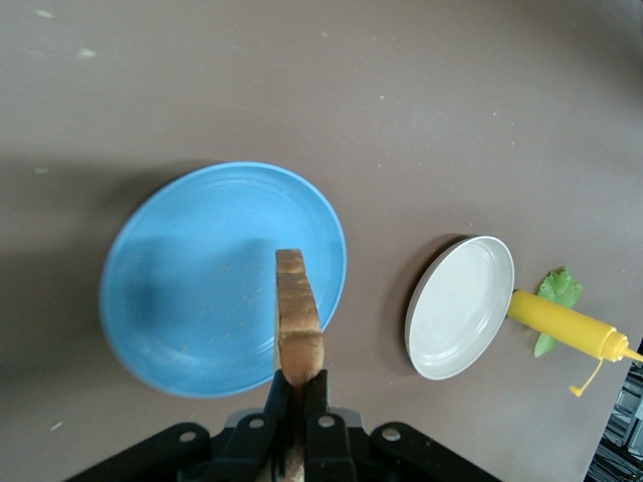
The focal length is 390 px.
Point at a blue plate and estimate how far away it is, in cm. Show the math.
Pixel: (188, 281)
Opposite edges: (125, 365), (317, 190)
Apparent size = √((317 − 125)² + (365 − 190)²) = 260 px
Real size ≈ 20.2 cm
Depth = focal length × real size ÷ apparent size = 390 × 20.2 ÷ 260 = 30.3 cm
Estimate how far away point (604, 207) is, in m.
0.69
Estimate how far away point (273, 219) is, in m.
0.33
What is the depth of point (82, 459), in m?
0.31
